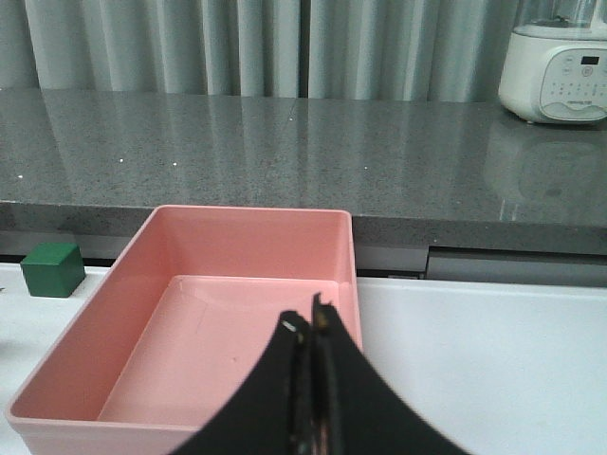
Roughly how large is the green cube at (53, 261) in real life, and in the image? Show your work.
Physical size ≈ 6.6 cm
Opposite edges: (53, 243), (53, 296)
Apparent size = 296 - 243 = 53 px
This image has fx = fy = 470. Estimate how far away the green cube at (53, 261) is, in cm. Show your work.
Depth = focal length * physical size / apparent size = 470 * 6.6 / 53 = 58.5 cm
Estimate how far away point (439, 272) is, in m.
0.632
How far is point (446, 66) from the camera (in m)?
1.137
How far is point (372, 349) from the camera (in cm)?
50.7
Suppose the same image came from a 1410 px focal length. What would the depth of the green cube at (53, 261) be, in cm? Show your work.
Depth = focal length * physical size / apparent size = 1410 * 6.6 / 53 = 175.6 cm
